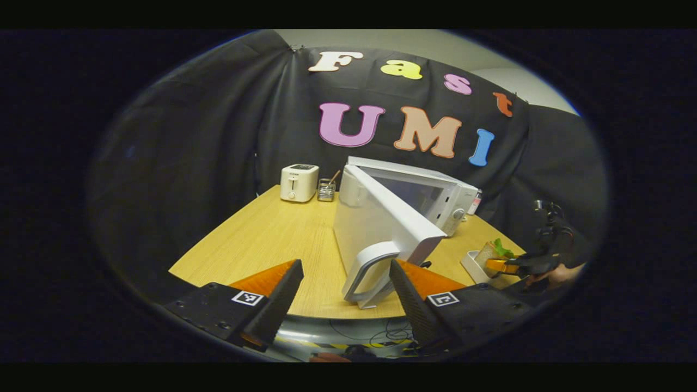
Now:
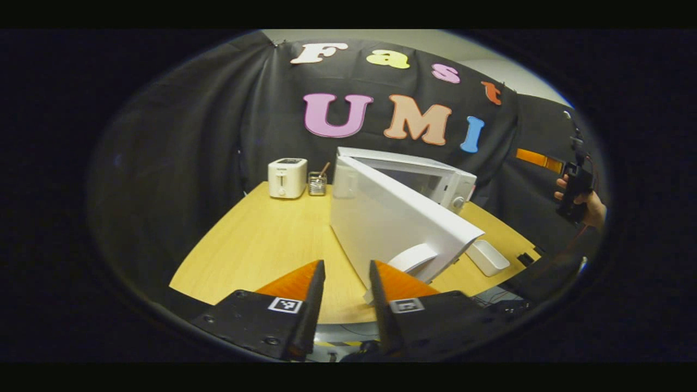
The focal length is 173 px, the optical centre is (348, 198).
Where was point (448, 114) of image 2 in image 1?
[458, 126]
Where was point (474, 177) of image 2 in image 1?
[475, 190]
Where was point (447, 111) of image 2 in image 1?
[458, 123]
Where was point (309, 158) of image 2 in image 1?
[321, 165]
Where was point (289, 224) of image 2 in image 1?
[295, 225]
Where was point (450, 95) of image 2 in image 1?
[461, 106]
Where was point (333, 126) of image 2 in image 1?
[346, 136]
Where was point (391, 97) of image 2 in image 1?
[402, 108]
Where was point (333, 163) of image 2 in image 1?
[342, 171]
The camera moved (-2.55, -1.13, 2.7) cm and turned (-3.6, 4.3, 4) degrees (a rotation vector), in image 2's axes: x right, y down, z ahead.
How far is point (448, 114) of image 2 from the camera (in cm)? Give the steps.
In image 1: (458, 126)
Lens distortion: too large to triangulate
Estimated depth ≈ 71.0 cm
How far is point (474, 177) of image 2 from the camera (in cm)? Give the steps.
In image 1: (475, 190)
Lens distortion: too large to triangulate
Estimated depth ≈ 41.3 cm
